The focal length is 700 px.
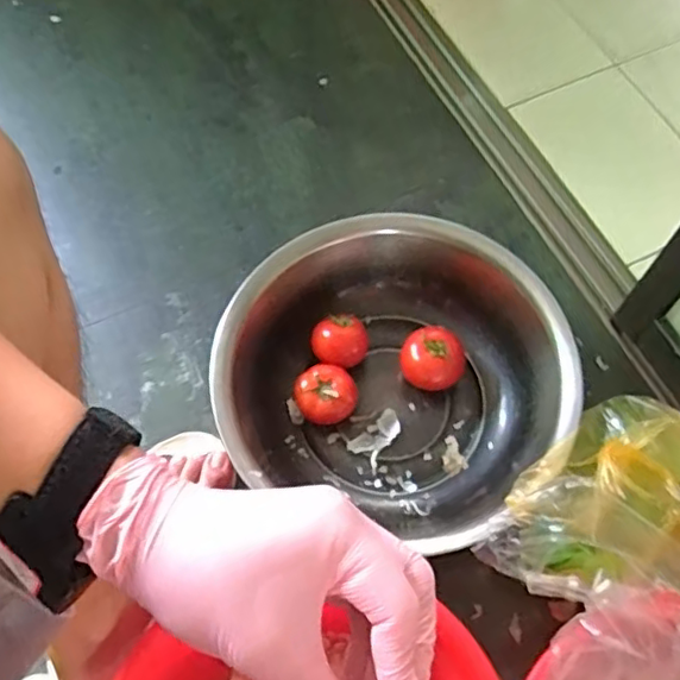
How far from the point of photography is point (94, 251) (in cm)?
90.2

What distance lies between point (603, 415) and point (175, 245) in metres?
0.559

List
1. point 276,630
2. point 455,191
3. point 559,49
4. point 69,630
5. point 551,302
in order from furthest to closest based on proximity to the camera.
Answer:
point 559,49 > point 455,191 > point 551,302 > point 69,630 > point 276,630

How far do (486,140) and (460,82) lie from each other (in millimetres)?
125

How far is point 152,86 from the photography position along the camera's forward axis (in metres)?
1.022

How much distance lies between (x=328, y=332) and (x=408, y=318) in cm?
11.7

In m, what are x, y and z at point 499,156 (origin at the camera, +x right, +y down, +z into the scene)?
(0.230, -0.264, 1.001)

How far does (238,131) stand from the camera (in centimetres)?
98.3

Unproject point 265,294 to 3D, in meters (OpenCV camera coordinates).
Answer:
(-0.085, -0.052, 0.795)

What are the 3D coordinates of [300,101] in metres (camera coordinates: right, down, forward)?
(-0.058, -0.347, 1.013)

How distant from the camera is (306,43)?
1062mm

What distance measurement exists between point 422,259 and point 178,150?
0.402m

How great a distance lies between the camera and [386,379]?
2.738 feet

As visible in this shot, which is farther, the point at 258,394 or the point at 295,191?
the point at 295,191

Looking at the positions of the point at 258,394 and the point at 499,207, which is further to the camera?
the point at 499,207

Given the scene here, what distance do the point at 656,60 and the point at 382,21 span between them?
0.438m

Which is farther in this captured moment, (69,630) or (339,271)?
(339,271)

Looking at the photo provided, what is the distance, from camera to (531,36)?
1126 mm

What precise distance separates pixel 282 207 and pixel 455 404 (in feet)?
1.161

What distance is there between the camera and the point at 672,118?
104.9cm

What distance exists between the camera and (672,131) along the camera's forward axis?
1.033 m

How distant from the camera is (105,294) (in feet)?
2.872

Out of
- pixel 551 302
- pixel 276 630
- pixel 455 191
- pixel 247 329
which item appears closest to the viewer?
pixel 276 630
